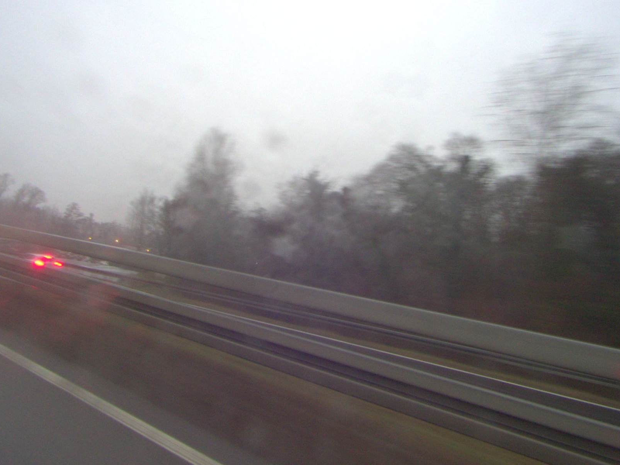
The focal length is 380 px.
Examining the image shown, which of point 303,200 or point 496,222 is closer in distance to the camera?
point 496,222

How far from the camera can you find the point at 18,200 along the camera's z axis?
16.4m

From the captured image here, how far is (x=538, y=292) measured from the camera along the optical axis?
2212 cm

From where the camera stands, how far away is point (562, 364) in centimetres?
1638

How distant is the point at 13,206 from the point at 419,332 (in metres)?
20.1

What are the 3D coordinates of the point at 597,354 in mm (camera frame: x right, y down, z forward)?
(12220, 5023, 16774)

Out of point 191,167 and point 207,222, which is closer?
point 207,222

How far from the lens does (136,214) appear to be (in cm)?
2777

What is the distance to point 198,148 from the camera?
49.5m

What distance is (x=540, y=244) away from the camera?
26555 mm

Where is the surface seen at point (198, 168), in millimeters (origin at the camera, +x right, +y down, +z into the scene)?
(-14056, -7744, 47841)

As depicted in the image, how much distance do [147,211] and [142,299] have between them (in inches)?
248

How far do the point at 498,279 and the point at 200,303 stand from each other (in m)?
17.4

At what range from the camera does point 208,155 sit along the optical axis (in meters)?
49.1

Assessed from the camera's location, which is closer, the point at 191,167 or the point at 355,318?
the point at 355,318

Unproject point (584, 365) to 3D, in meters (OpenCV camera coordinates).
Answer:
(11.05, 5.18, 15.84)

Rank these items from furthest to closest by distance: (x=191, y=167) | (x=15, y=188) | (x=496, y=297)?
(x=191, y=167), (x=496, y=297), (x=15, y=188)

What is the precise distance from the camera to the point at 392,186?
2138 inches

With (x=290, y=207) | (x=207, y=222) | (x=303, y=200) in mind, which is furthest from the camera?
(x=303, y=200)

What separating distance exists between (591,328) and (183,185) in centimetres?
4638

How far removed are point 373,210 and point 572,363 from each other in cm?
2609

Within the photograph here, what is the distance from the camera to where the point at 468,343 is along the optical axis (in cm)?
1889

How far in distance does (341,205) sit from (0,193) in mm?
32933
